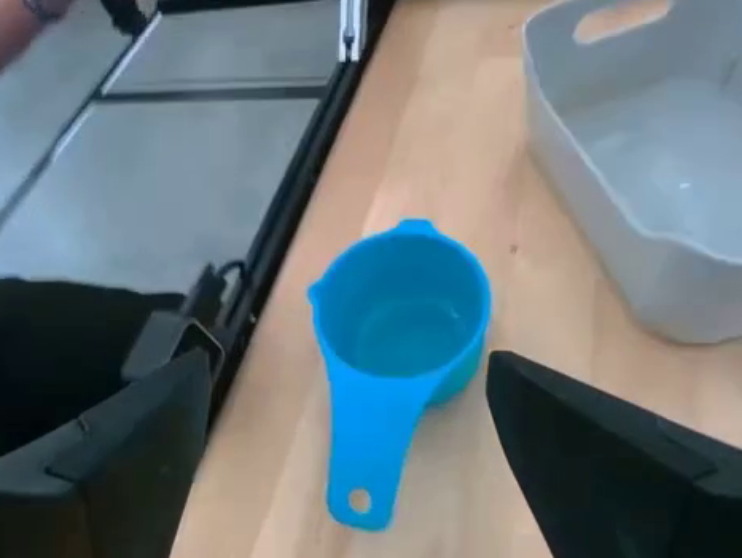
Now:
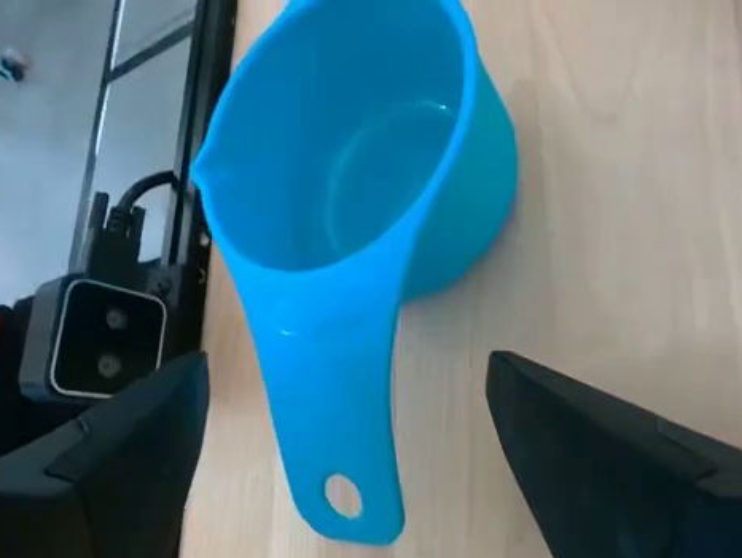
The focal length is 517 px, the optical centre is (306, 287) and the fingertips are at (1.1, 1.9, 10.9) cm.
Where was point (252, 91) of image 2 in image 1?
[356, 263]
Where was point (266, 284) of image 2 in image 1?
[350, 375]
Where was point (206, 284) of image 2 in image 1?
[246, 348]
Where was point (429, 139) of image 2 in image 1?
[436, 323]
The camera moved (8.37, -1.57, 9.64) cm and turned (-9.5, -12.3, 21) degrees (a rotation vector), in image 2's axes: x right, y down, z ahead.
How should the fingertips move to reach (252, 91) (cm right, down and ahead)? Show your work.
Match in image 1: (356, 263)
Lens distortion: small
Without the rotation = (356, 263) rotated by (9.5, 12.3, -21) degrees = (443, 136)
Shift in x = 443 − 252 = 191 px
Pixels from centre = 443 − 306 = 137 px
Depth = (focal length × move right − pixels from centre × move ahead) / shift = (517 × 8.37 − 137 × 9.64) / 191 = (4327.29 − 1320.68) / 191 = 3006.61 / 191 = 15.7 cm
Right of the camera = (x − centre x) × depth / focal length = (252 − 306) × 15.7 / 517 = -1.6 cm
Down from the camera = (y − centre y) × depth / focal length = (91 − 287) × 15.7 / 517 = -6.0 cm
From the fingertips = (right, down, depth) − fingertips = (-1.6, -6.0, 15.7) − (1.1, 1.9, 10.9) = (-2.7, -7.9, 4.8) cm
Between the fingers? no
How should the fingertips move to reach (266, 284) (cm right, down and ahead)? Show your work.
Match in image 1: (350, 375)
Lens distortion: small
Without the rotation = (350, 375) rotated by (9.5, 12.3, -21) degrees = (477, 249)
Shift in x = 477 − 266 = 211 px
Pixels from centre = 477 − 306 = 171 px
Depth = (focal length × move right − pixels from centre × move ahead) / shift = (517 × 8.37 − 171 × 9.64) / 211 = (4327.29 − 1648.44) / 211 = 2678.85 / 211 = 12.7 cm
Right of the camera = (x − centre x) × depth / focal length = (266 − 306) × 12.7 / 517 = -1.0 cm
Down from the camera = (y − centre y) × depth / focal length = (284 − 287) × 12.7 / 517 = -0.1 cm
From the fingertips = (right, down, depth) − fingertips = (-1.0, -0.1, 12.7) − (1.1, 1.9, 10.9) = (-2.1, -2.0, 1.8) cm
Between the fingers? no
